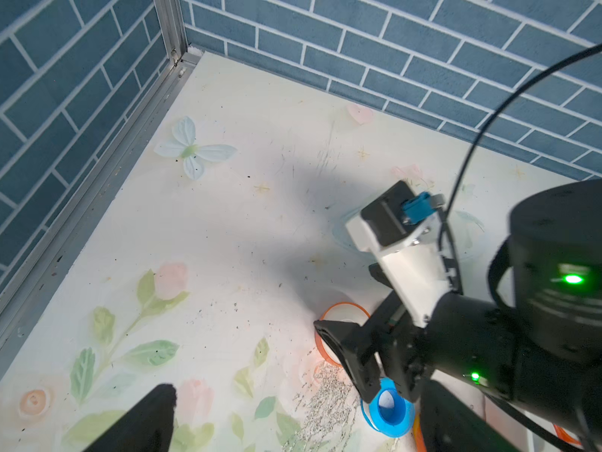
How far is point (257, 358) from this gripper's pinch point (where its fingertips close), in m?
0.221

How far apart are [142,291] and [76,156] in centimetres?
23.9

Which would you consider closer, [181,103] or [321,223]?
[321,223]

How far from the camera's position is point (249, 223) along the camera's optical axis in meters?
0.362

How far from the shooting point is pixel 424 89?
1.634 feet

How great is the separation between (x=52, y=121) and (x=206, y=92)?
220 millimetres

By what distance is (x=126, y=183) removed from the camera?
0.355 meters

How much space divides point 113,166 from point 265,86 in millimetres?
290

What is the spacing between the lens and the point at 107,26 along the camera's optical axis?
38.3cm

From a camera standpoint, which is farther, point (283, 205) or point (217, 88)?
point (217, 88)

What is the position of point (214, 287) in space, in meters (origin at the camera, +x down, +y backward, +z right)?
(0.074, -0.314, -0.110)

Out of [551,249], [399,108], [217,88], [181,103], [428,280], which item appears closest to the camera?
[551,249]

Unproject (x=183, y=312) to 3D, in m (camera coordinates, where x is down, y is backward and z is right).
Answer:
(0.097, -0.294, -0.140)

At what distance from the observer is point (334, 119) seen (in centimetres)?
49.1

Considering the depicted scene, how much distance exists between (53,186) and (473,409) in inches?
24.66

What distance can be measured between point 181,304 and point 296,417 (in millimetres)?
179

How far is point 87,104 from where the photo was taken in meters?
0.376

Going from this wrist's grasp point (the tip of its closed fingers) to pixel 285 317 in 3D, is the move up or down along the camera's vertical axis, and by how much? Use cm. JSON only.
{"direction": "down", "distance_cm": 5.3}

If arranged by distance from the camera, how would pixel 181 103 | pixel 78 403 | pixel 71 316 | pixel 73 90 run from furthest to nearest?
pixel 181 103 > pixel 73 90 > pixel 71 316 > pixel 78 403

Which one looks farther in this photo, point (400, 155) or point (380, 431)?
point (400, 155)

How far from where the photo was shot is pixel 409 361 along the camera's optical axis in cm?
17.9

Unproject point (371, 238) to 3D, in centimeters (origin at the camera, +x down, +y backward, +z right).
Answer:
(0.9, -17.6, 4.9)

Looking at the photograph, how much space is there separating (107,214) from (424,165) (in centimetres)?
51.9

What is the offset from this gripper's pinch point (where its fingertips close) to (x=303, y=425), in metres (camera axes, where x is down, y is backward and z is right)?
(0.150, -0.176, 0.004)

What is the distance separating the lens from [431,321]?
0.584 ft

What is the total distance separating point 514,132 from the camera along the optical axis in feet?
1.723

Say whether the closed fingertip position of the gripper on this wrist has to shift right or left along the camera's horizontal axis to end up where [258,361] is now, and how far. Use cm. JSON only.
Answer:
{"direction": "left", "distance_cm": 4.8}
